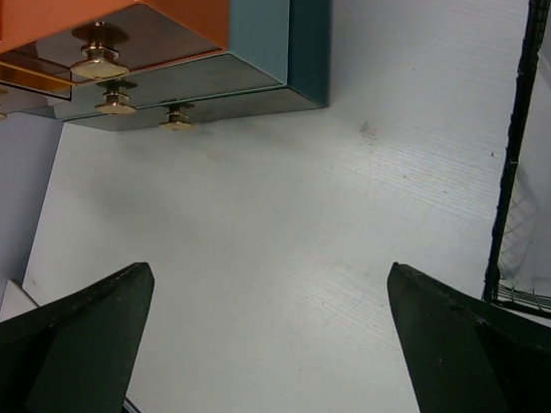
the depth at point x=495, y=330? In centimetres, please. 7.9 cm.
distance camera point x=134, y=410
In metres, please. 0.523 m.
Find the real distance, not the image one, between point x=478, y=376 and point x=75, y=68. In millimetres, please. 279 mm.
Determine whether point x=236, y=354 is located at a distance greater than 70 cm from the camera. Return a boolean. False
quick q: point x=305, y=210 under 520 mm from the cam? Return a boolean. True
